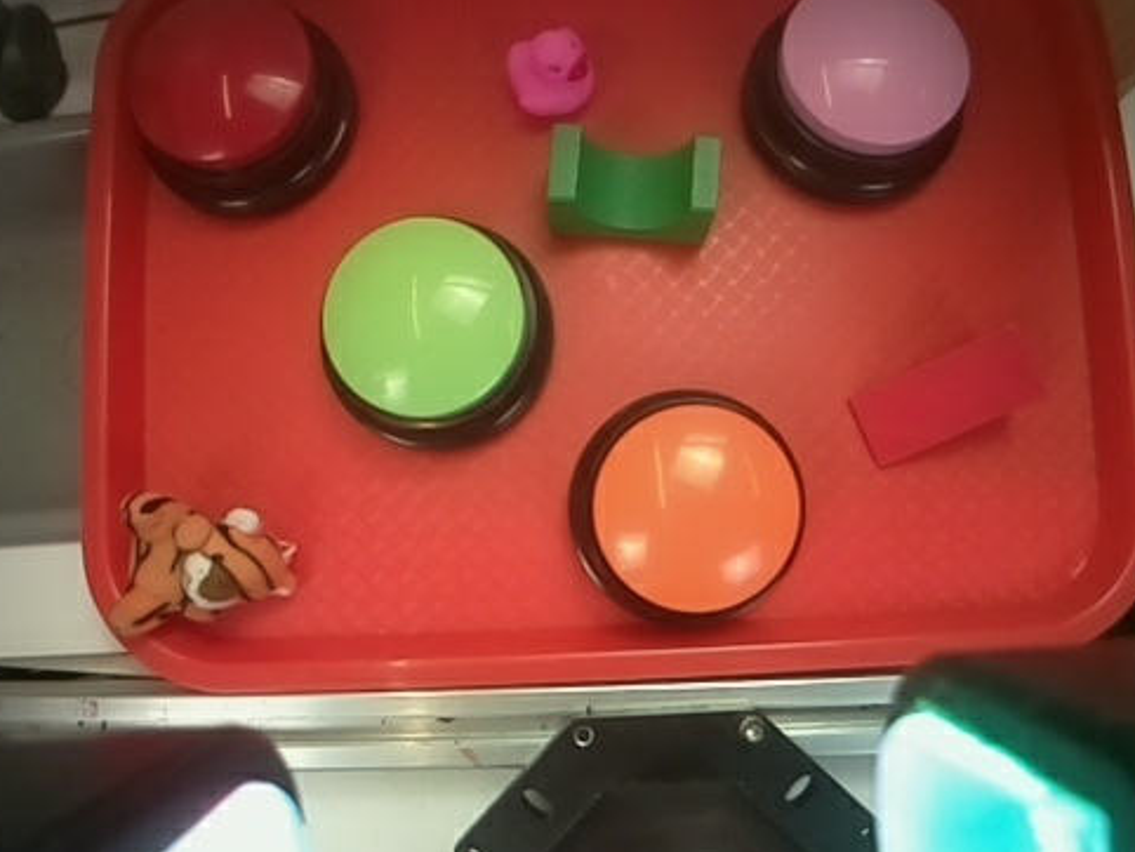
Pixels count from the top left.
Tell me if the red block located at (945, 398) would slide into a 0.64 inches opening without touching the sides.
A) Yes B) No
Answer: B
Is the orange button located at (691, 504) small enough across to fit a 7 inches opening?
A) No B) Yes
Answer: B
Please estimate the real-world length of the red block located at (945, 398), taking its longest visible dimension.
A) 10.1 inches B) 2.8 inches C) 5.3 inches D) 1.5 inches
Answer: B
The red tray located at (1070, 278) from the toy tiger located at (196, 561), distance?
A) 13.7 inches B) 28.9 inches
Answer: A
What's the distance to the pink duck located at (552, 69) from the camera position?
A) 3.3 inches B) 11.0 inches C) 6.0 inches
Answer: B
